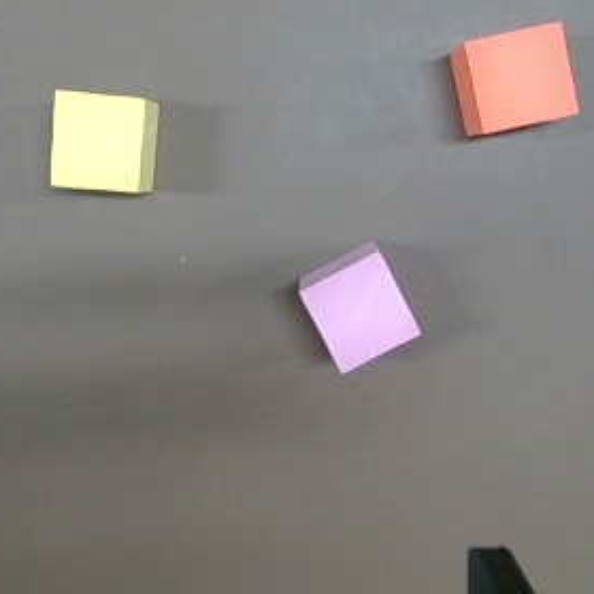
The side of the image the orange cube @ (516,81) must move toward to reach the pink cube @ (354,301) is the left.
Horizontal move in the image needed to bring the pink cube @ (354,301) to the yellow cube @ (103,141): left.
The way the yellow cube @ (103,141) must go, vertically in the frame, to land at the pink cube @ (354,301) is down.
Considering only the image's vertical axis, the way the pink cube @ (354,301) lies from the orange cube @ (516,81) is down.
